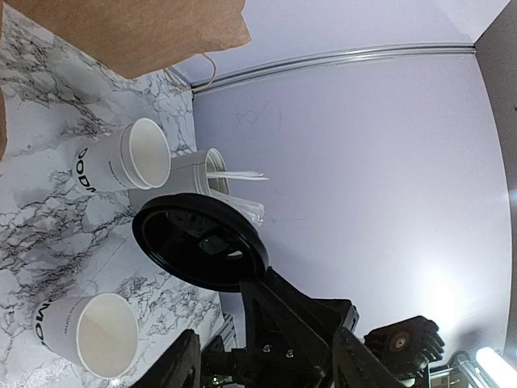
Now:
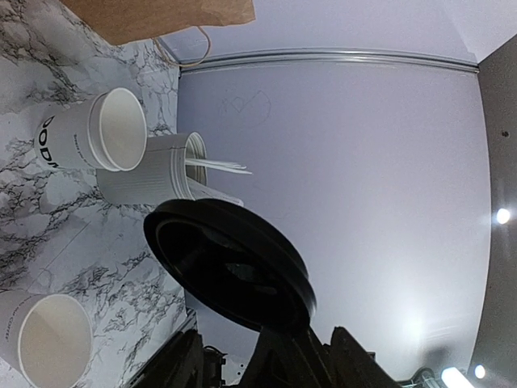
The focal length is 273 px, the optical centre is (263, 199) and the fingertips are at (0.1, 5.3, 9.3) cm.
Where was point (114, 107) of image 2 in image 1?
[140, 134]
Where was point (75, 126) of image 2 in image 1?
[108, 154]
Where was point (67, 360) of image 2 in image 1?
[117, 353]
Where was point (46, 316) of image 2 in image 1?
[98, 313]
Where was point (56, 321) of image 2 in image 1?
[106, 317]
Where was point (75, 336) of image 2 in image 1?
[123, 332]
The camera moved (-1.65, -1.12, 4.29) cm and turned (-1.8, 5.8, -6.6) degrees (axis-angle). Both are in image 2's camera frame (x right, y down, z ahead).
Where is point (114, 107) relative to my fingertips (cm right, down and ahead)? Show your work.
Match in image 1: (140, 134)
Lens distortion: too large to triangulate
Depth ≈ 23.4 cm
Right of the camera ≈ -14.9 cm
Down from the camera ≈ -9.2 cm
From the fingertips = (right, down, depth) − fingertips = (-14.9, -9.2, 23.4) − (0.1, 5.3, 9.3) = (-15.0, -14.5, 14.1) cm
Between the fingers? no
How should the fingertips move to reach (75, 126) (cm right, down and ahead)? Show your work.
Match in image 1: (108, 154)
Lens distortion: too large to triangulate
Depth ≈ 22.0 cm
Right of the camera ≈ -18.6 cm
Down from the camera ≈ -7.2 cm
From the fingertips = (right, down, depth) − fingertips = (-18.6, -7.2, 22.0) − (0.1, 5.3, 9.3) = (-18.7, -12.5, 12.7) cm
Between the fingers? no
